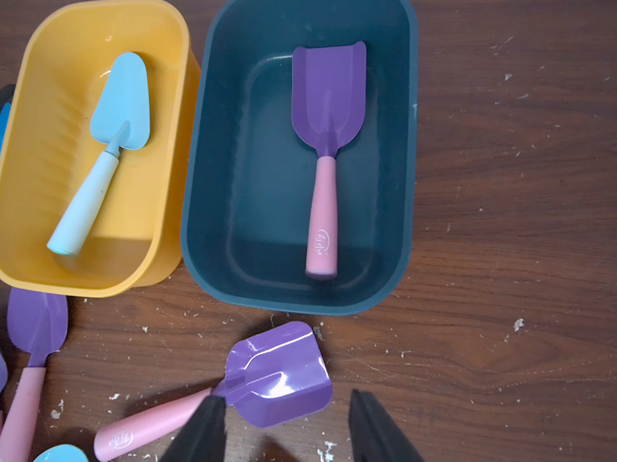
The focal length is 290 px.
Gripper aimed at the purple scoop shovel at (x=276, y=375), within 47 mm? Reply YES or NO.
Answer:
NO
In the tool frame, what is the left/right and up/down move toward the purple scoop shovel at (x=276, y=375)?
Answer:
right 1 mm, then down 108 mm
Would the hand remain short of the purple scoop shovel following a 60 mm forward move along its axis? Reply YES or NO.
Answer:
YES
